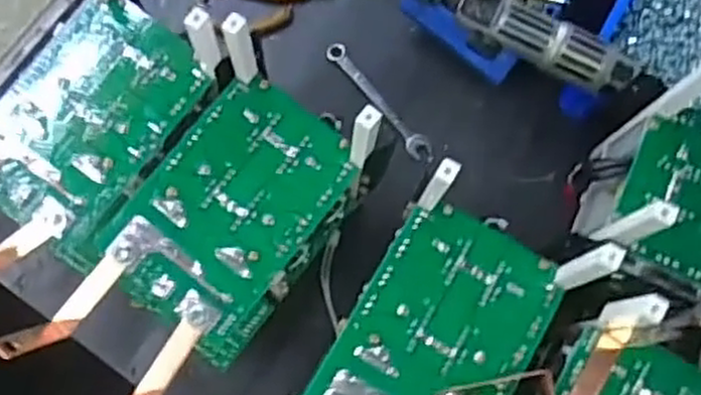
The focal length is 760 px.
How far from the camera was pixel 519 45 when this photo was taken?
22.88 inches

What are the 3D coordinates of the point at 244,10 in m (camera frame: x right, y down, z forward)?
(-0.097, -0.171, 0.682)

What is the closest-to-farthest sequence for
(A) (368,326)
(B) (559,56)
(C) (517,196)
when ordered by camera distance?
(A) (368,326)
(B) (559,56)
(C) (517,196)

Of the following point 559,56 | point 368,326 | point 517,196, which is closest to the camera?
point 368,326

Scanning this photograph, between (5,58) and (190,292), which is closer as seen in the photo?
(190,292)

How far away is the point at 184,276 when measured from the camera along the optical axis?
1.651ft

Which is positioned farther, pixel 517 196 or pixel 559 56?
pixel 517 196

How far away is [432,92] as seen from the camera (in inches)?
26.45

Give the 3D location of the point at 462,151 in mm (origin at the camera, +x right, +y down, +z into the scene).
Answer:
(97, -40, 664)

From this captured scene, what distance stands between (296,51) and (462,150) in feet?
0.562

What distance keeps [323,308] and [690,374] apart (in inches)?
10.42

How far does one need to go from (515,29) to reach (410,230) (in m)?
0.183

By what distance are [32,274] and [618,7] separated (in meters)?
0.535

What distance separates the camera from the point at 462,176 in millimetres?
661

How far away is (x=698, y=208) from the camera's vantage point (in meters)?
0.522

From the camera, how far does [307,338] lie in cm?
62.0

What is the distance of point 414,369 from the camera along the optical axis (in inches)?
19.50

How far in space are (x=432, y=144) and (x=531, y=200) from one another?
95mm

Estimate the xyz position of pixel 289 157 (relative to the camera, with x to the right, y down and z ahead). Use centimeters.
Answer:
(-4.2, -2.7, 52.1)

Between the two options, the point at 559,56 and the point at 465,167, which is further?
the point at 465,167

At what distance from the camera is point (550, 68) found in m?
0.587

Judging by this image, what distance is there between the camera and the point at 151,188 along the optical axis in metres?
0.515

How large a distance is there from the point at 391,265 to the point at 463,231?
5.4 centimetres
